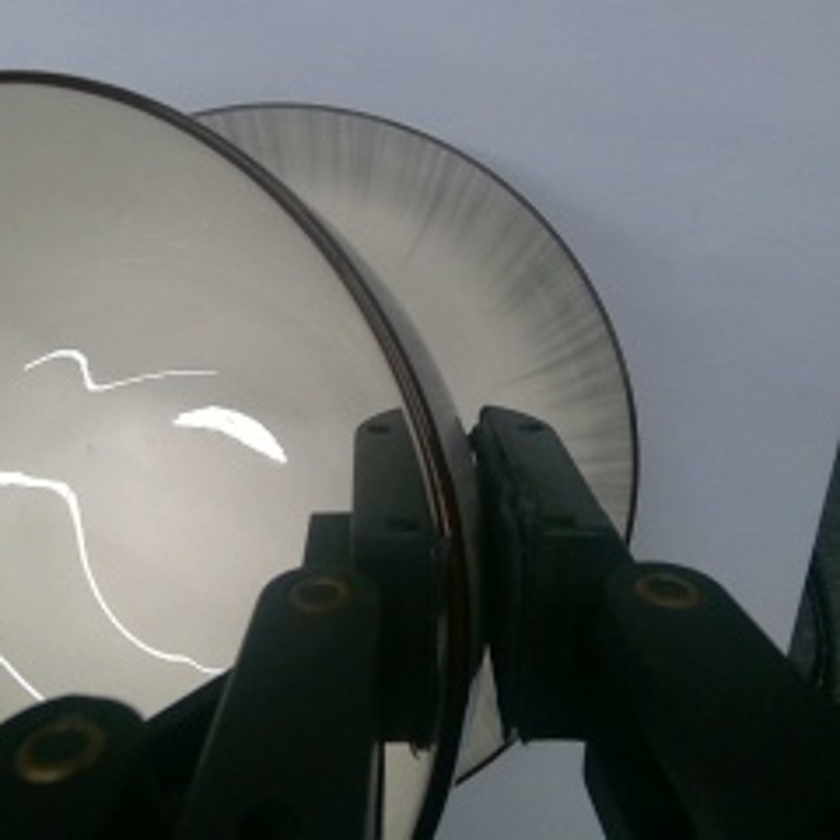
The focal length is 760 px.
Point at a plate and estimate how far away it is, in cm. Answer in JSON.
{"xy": [519, 299], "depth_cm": 19.2}
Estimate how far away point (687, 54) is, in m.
0.225
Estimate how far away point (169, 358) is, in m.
0.120
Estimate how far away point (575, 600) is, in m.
0.072
